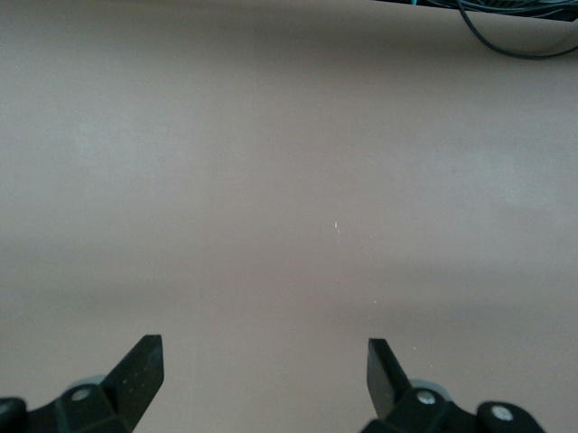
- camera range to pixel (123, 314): 54.9 cm
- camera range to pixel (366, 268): 55.4 cm
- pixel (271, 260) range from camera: 54.9 cm
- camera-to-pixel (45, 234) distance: 53.9 cm
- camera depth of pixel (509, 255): 55.8 cm
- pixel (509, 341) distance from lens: 56.7 cm
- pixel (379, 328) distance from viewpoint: 56.1 cm
